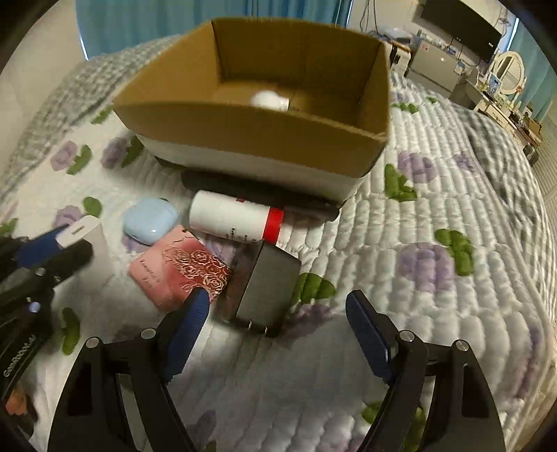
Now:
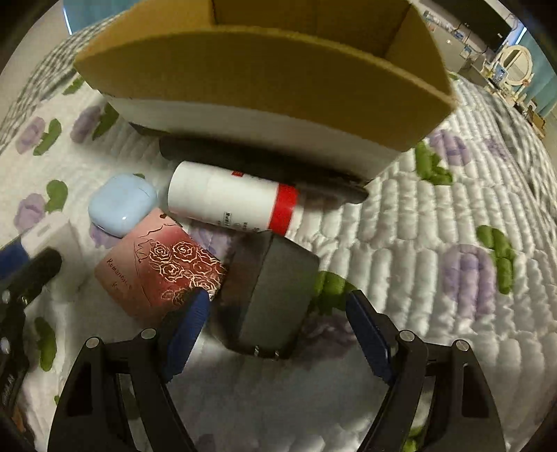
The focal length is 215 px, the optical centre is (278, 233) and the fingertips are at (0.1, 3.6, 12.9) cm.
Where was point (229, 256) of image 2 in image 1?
[234, 262]
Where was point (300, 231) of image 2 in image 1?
[289, 243]
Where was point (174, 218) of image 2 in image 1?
[193, 233]
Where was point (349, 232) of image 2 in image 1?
[328, 243]
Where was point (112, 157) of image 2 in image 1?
[140, 183]
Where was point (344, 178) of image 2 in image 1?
[322, 201]
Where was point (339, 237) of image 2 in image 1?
[320, 247]
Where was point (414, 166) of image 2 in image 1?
[384, 188]
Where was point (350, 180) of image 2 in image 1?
[326, 203]
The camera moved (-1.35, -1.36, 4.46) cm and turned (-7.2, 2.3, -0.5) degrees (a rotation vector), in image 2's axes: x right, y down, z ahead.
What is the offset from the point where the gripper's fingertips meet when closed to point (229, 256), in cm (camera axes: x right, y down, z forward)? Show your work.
Match in image 1: (234, 262)
Lens distortion: small
With the camera's turn undone = (234, 262) rotated by (7.2, -2.3, 0.5) degrees = (225, 235)
Shift in y = 235 - 256 = -21 px
Pixels from centre = 235 - 233 = 2 px
Depth = (focal length · move down - pixels from centre · move ahead) / shift = (215 · (-1.36) - 2 · 4.46) / (-21) = (-292.4 - 8.92) / (-21) = -301.32 / (-21) = 14.3 cm
Right of the camera = (x - centre x) · depth / focal length = (229 - 278) · 14.3 / 215 = -3.3 cm
Down from the camera = (y - centre y) · depth / focal length = (256 - 233) · 14.3 / 215 = 1.5 cm
Offset = (right, down, depth) - fingertips = (-3.3, 1.5, 14.3) - (0.1, 3.6, 12.9) = (-3.4, -2.1, 1.4) cm
Between the fingers? no
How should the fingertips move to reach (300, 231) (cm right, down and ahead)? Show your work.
Match in image 1: (289, 243)
Lens distortion: small
With the camera's turn undone = (289, 243) rotated by (7.2, -2.3, 0.5) degrees = (280, 216)
Shift in x = 280 - 300 = -20 px
Pixels from centre = 280 - 278 = 2 px
Depth = (focal length · move right - pixels from centre · move ahead) / shift = (215 · (-1.35) - 2 · 4.46) / (-20) = (-290.25 - 8.92) / (-20) = -299.17 / (-20) = 15.0 cm
Right of the camera = (x - centre x) · depth / focal length = (300 - 278) · 15.0 / 215 = 1.5 cm
Down from the camera = (y - centre y) · depth / focal length = (231 - 233) · 15.0 / 215 = -0.1 cm
Offset = (right, down, depth) - fingertips = (1.5, -0.1, 15.0) - (0.1, 3.6, 12.9) = (1.4, -3.7, 2.1) cm
Between the fingers? no
